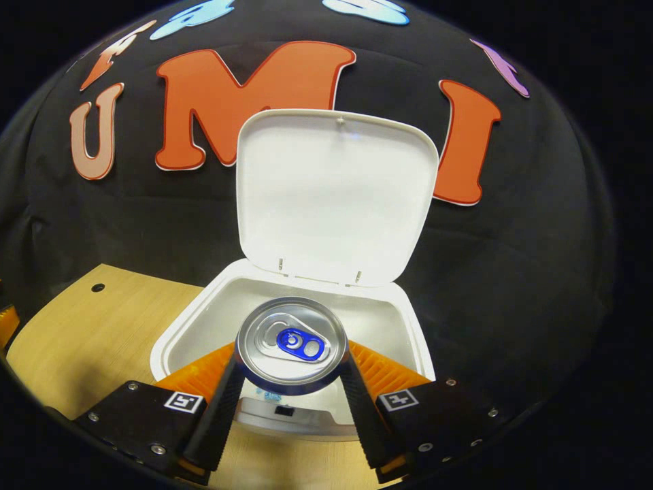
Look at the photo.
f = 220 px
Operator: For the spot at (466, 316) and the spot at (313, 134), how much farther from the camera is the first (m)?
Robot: 0.34
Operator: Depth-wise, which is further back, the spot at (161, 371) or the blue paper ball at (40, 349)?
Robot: no blue paper ball in this image
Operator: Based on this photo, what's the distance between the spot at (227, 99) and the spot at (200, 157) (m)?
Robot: 0.13
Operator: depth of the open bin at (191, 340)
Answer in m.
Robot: 0.13
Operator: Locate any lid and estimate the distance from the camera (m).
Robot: (335, 194), 0.20 meters
